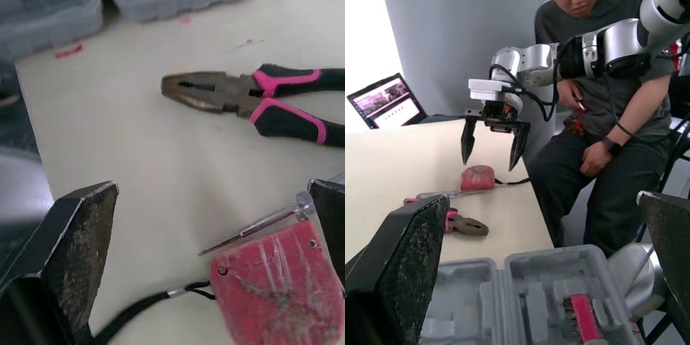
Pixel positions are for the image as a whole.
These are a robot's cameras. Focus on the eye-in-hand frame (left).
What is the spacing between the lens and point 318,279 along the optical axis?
125mm

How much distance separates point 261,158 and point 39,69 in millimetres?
157

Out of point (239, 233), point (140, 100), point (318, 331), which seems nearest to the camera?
point (318, 331)

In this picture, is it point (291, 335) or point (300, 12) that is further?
point (300, 12)

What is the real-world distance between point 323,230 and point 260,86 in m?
0.11

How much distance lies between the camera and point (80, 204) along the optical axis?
0.234 ft

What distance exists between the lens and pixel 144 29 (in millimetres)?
205

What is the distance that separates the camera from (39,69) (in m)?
0.20

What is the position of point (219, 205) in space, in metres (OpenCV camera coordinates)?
(0.026, 0.019, 0.155)

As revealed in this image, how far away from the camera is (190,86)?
17.5 cm

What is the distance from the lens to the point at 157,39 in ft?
0.66

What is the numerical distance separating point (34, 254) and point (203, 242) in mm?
102

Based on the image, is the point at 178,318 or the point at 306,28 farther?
the point at 306,28

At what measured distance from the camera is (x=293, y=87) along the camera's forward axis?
0.17 metres

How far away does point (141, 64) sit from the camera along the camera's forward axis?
194 millimetres

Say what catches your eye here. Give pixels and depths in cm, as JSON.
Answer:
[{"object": "red tape measure", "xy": [276, 276], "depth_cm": 12.7}]

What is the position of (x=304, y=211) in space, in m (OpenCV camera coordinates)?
(0.072, 0.021, 0.150)

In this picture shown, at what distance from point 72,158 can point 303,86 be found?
148 millimetres
